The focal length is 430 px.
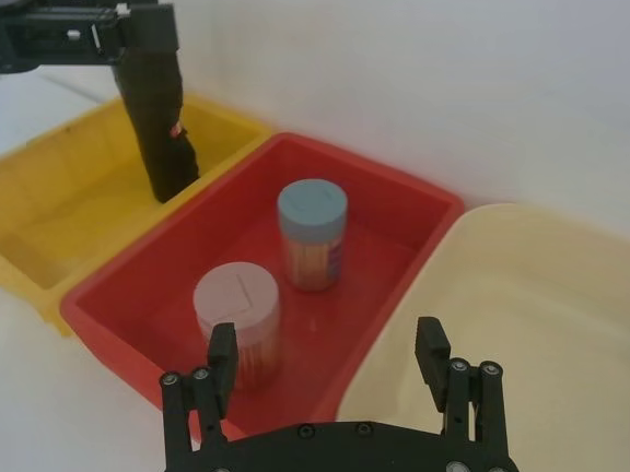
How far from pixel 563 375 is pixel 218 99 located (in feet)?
1.28

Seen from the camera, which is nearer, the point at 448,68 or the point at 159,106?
the point at 448,68

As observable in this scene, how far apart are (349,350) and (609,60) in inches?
9.65

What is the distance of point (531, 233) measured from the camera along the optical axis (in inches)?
12.89

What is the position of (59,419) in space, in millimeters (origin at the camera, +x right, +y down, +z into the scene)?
(-171, 122, 281)

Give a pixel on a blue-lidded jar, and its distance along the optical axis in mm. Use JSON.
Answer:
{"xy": [311, 235], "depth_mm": 302}

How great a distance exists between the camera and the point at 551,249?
32.6 cm

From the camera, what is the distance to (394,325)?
0.25 m

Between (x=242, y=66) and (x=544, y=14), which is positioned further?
(x=242, y=66)

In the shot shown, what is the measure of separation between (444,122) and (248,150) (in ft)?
0.53

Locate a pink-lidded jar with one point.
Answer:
(238,321)

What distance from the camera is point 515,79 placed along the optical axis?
0.925 feet

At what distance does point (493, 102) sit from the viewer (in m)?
0.30

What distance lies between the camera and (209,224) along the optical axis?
1.137ft

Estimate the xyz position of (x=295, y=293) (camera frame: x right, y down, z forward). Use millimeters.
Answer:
(-16, 47, 353)

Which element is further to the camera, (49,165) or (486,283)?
(49,165)

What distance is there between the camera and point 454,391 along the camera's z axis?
0.458ft

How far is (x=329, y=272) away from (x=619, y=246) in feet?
0.67

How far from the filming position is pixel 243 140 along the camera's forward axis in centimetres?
41.4
